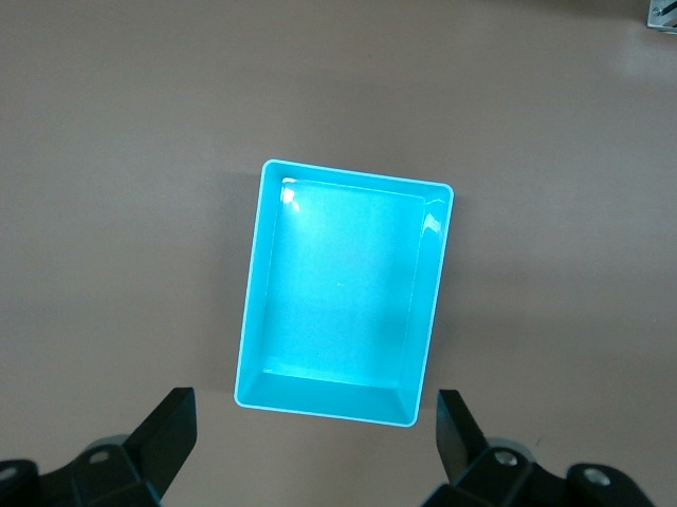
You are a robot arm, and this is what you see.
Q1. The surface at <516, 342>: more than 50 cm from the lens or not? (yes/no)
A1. yes

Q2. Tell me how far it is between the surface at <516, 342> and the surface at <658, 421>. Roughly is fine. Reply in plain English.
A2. Best guess: 27 cm.

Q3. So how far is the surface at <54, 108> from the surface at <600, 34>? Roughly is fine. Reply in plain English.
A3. I'd say 81 cm.

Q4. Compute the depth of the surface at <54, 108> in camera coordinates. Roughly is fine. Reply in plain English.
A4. 59 cm.

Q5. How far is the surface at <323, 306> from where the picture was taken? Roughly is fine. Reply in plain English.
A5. Maybe 63 cm.

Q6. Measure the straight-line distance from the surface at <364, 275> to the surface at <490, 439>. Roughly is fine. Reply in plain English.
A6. About 34 cm, straight-line.

